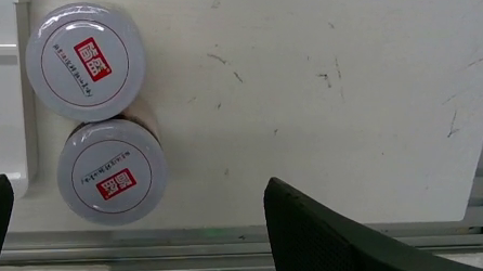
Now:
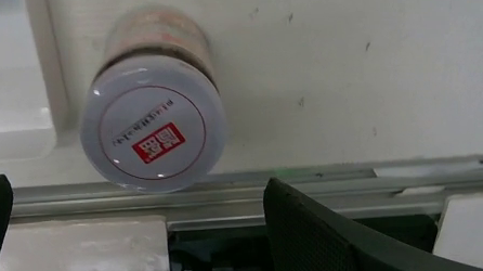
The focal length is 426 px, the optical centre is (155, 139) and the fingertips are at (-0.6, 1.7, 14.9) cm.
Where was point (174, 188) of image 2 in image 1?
[125, 225]
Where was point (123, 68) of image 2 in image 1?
[95, 126]
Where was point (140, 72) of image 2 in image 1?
[107, 129]
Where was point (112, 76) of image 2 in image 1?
[85, 131]
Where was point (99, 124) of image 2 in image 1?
[72, 166]
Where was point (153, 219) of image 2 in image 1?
[100, 268]
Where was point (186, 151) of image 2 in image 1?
[136, 192]
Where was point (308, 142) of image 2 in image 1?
[231, 206]
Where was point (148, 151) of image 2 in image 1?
[108, 189]
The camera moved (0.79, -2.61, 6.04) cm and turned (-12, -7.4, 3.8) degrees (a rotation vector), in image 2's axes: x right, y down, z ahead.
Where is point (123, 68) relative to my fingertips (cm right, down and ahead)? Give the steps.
Match in image 1: (95, 126)
Lens distortion: small
With the camera's turn undone = (95, 126) rotated by (12, 7.4, -3.8) degrees = (146, 38)
Parallax in y = 38 - 68 = -30 px
Pixels from centre = 38 - 139 = -101 px
Depth = (focal length · move down - pixels from centre · move ahead) / parallax = (426 · (-2.61) - (-101) · 6.04) / (-30) = (-1111.86 - (-610.04)) / (-30) = -501.82 / (-30) = 16.7 cm
Right of the camera = (x - centre x) · depth / focal length = (123 - 155) · 16.7 / 426 = -1.3 cm
Down from the camera = (y - centre y) · depth / focal length = (68 - 139) · 16.7 / 426 = -2.8 cm
From the fingertips = (right, down, depth) - fingertips = (-1.3, -2.8, 16.7) - (-0.6, 1.7, 14.9) = (-0.7, -4.5, 1.8) cm
Is that point where the fingertips would close? no
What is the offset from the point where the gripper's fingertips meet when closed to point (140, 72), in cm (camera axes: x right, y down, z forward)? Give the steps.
Match in image 1: (107, 129)
Lens distortion: small
With the camera's turn undone = (107, 129) rotated by (12, 7.4, -3.8) degrees = (158, 40)
Parallax in y = 40 - 72 = -32 px
Pixels from centre = 40 - 139 = -99 px
Depth = (focal length · move down - pixels from centre · move ahead) / parallax = (426 · (-2.61) - (-99) · 6.04) / (-32) = (-1111.86 - (-597.96)) / (-32) = -513.9 / (-32) = 16.1 cm
Right of the camera = (x - centre x) · depth / focal length = (140 - 155) · 16.1 / 426 = -0.6 cm
Down from the camera = (y - centre y) · depth / focal length = (72 - 139) · 16.1 / 426 = -2.5 cm
From the fingertips = (right, down, depth) - fingertips = (-0.6, -2.5, 16.1) - (-0.6, 1.7, 14.9) = (0.0, -4.2, 1.2) cm
Is that point where the fingertips would close? no
